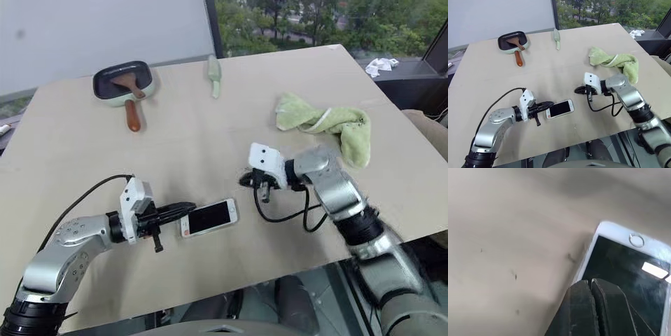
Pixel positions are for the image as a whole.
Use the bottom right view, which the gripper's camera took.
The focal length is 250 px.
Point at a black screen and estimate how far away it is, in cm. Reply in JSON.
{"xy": [630, 262], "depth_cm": 14.7}
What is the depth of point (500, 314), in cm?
12.9
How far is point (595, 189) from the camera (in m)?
0.21
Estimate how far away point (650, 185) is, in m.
0.23
